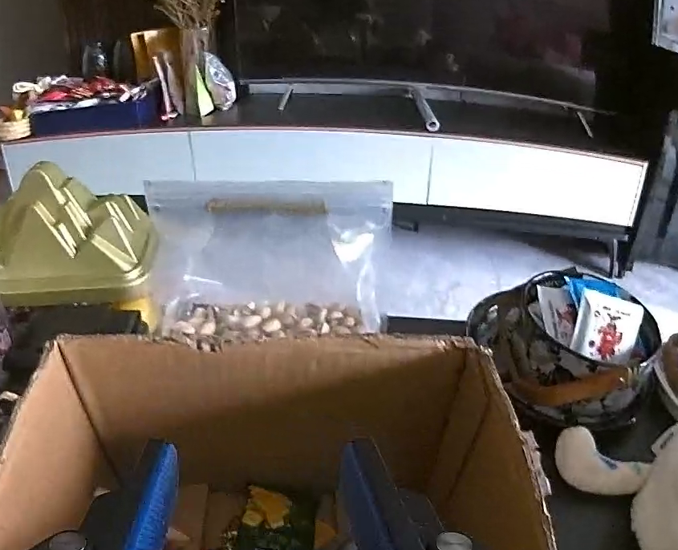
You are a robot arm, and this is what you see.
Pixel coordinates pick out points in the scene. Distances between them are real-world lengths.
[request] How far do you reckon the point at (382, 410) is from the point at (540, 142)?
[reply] Close to 118.6 cm.
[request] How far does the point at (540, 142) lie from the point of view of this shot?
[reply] 124.2 cm from the camera.
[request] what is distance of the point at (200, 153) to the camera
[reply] About 126.5 cm from the camera.
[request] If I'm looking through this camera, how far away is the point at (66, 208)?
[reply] The point at (66, 208) sits about 37.3 cm away.
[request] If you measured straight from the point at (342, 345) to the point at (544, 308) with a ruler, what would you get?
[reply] About 25.5 cm apart.
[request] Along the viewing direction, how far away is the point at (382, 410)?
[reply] Looks like 27.7 cm.
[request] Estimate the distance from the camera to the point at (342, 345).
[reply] About 25.1 cm from the camera.
